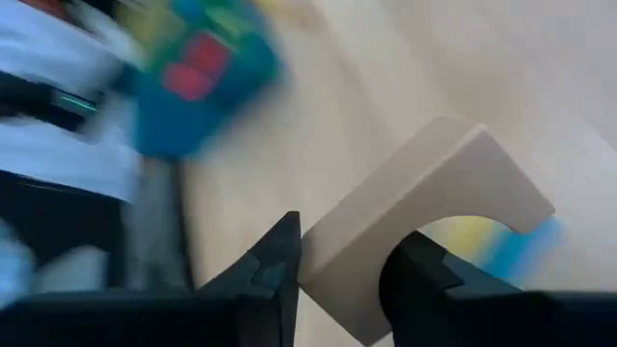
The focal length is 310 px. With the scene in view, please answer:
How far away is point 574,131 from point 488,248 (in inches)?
3.07

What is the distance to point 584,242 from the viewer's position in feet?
0.50

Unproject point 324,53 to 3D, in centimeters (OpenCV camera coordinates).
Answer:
(1.6, -10.9, 28.6)

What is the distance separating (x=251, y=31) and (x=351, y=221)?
0.839 feet

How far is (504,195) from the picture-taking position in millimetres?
75

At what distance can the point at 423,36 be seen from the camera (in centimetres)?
23.1

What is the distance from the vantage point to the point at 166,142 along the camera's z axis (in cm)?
33.6

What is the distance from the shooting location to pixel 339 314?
0.274 ft

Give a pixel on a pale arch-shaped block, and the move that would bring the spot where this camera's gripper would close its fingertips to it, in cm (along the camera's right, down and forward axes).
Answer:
(423, 217), offset (1.8, -0.8, -3.3)

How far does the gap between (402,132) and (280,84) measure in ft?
0.47

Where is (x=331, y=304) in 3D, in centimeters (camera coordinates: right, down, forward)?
(0.6, 3.5, 8.2)

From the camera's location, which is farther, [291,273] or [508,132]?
[508,132]

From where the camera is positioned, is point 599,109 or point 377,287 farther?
point 599,109

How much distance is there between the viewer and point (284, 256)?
7.0cm

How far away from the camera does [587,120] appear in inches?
6.42

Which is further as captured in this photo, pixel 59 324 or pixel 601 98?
pixel 601 98

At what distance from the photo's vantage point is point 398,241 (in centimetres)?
8.0

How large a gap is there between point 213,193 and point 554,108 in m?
0.29
